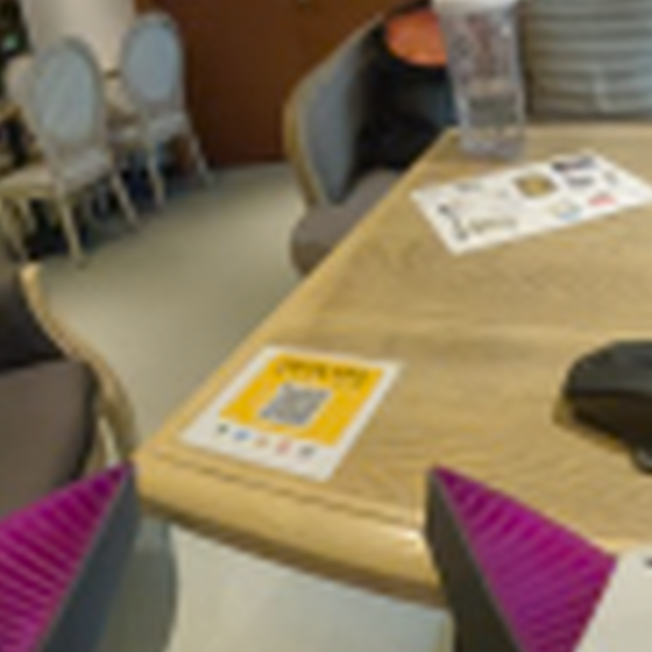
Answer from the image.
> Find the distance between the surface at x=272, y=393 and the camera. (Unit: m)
0.397 m.
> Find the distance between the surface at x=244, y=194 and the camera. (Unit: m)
3.213 m.
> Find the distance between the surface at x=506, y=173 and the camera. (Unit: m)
0.633 m.
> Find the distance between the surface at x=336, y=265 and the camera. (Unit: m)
0.535 m.
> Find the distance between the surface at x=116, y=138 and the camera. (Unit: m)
2.998 m.
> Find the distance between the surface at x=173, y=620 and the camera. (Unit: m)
1.127 m.
